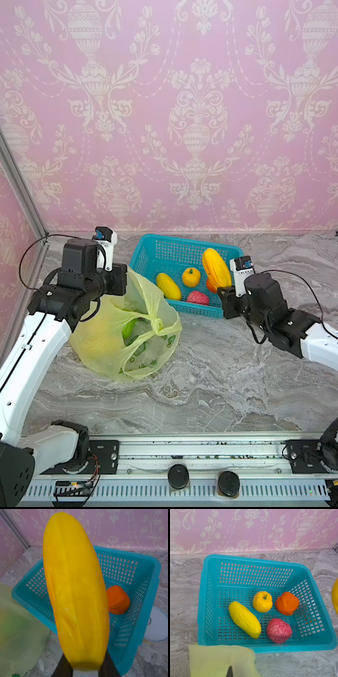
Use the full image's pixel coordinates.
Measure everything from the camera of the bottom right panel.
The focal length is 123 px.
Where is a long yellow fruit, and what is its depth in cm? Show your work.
Position in the image: (244, 622)
Edge pixels: (229, 605), (260, 633)
Size in pixels = √((260 - 229)² + (633 - 605)²) = 42 px
Actual size ≈ 12.1 cm
Depth = focal length · actual size / size in pixels = 123 · 12.1 / 42 = 35.4 cm
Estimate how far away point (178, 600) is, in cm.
39.2
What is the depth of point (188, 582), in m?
0.427
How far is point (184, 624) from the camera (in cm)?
36.3
